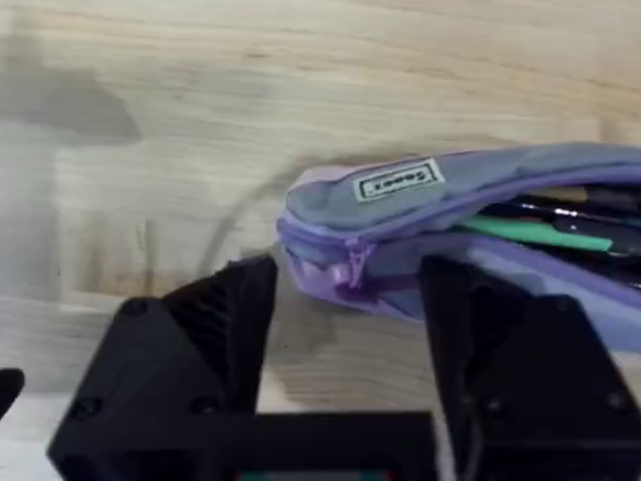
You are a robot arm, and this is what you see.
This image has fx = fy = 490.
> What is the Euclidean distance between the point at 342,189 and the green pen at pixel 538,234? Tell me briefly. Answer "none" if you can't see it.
The distance is about 10 cm.
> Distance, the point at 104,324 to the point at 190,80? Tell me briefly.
Around 15 cm, point to point.
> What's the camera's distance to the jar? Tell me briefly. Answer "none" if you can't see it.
none
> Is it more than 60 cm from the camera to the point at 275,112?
No
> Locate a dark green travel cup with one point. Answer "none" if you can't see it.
none
